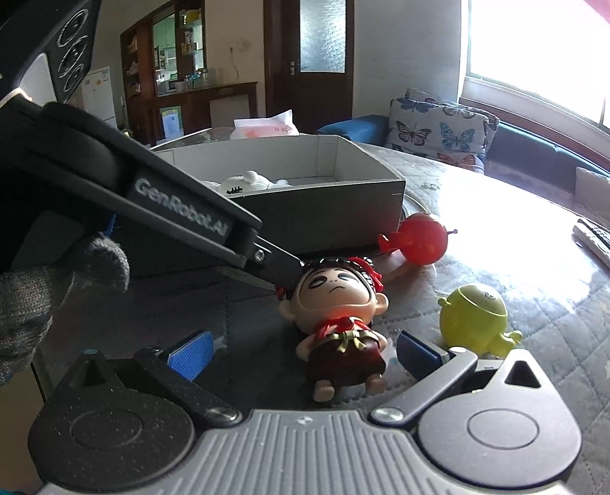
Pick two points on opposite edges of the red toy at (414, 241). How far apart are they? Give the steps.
Physical size ~ 4.5 cm
Opposite edges: (407, 260), (425, 212)
Size in pixels = sqrt((425 - 407)**2 + (260 - 212)**2) = 51 px
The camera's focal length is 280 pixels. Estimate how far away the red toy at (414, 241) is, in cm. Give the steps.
Distance = focal length * physical size / size in pixels = 280 * 4.5 / 51 = 24.7 cm
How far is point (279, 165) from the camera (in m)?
0.391
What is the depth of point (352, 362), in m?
0.131
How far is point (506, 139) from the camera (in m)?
1.264
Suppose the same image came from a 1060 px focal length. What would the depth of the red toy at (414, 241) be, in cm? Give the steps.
Distance = focal length * physical size / size in pixels = 1060 * 4.5 / 51 = 93.5 cm
